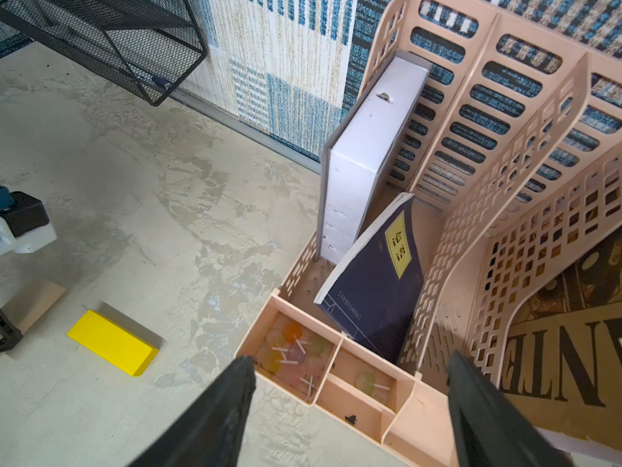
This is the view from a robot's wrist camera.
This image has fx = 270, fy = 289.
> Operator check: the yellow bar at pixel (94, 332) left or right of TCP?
left
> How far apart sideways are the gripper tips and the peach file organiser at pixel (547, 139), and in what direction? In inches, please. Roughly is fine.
right: 7 in
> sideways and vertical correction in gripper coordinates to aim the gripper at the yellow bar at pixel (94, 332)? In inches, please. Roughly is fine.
left: 12 in, down: 6 in
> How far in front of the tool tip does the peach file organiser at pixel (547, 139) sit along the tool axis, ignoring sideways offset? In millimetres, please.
about 180 mm
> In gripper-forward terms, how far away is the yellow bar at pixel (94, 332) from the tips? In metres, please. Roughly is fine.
about 0.16 m
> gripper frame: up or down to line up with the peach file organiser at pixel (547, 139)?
up
